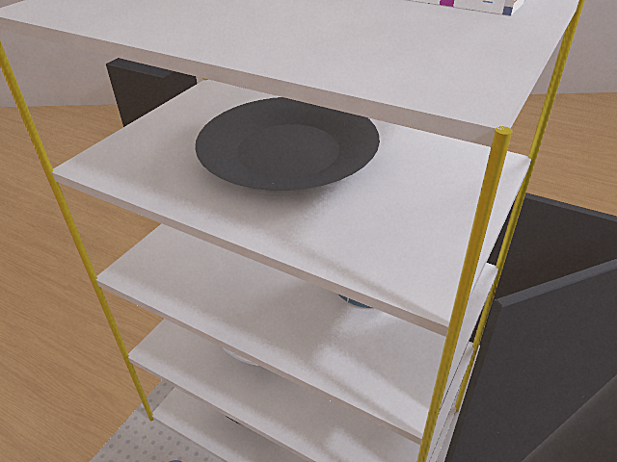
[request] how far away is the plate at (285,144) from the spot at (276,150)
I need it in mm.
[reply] 15
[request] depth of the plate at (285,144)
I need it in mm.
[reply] 550
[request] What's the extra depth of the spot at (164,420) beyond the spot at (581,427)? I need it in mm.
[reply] 613
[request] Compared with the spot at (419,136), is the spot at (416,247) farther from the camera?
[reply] Nope.
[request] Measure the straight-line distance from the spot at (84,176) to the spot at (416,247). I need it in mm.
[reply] 337
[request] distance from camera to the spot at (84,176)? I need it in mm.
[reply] 519
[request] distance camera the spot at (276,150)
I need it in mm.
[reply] 541
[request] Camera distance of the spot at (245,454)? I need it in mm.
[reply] 777
